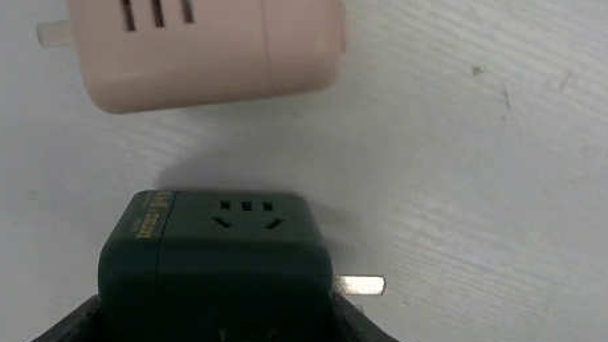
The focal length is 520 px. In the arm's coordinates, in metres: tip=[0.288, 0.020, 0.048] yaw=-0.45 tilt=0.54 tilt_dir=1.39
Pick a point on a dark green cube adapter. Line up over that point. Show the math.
Dark green cube adapter: at (217, 280)
Going straight down, the gripper lands at: (219, 300)
Gap right in the picture ≈ 0.004 m
Gap up in the picture ≈ 0.016 m
Picture right, in the arm's axes = (cos(yaw), sin(yaw)) = (cos(-0.45), sin(-0.45)) = (0.900, -0.435)
Picture up, in the arm's axes = (-sin(yaw), cos(yaw)) = (0.435, 0.900)
Move = gap right * picture right + gap up * picture up = 0.004 * (0.900, -0.435) + 0.016 * (0.435, 0.900) = (0.011, 0.013) m
Target = tip + move = (0.288, 0.020) + (0.011, 0.013) = (0.299, 0.033) m
Distance to move = sqrt(0.011^2 + 0.013^2) = 0.017 m
Lined up before moving (within 0.02 m)? 0.017 < 0.02, so yes
